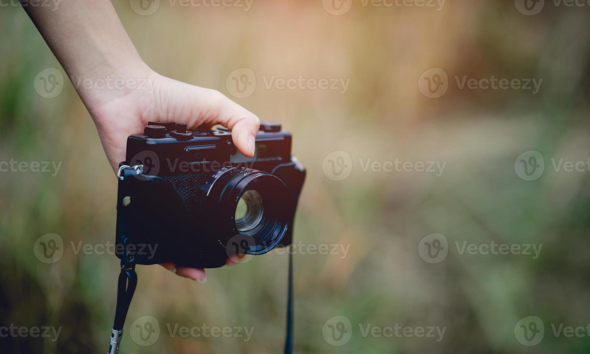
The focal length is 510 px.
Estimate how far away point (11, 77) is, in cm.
46.5
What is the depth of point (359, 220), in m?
0.550
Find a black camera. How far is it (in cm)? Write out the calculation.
Location: (204, 194)
Edges: (118, 205), (302, 184)
Span in the image = √((302 - 118)² + (205 - 184)²) = 185 px
Actual span ≈ 11.8 cm
Depth = focal length · actual span / span in the image = 510 · 11.8 / 185 = 32.5 cm
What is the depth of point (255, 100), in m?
0.545
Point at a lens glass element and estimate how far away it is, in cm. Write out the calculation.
Location: (249, 211)
Edges: (244, 232), (254, 190)
Span in the image = √((254 - 244)² + (232 - 190)²) = 43 px
Actual span ≈ 3.1 cm
Depth = focal length · actual span / span in the image = 510 · 3.1 / 43 = 36.8 cm
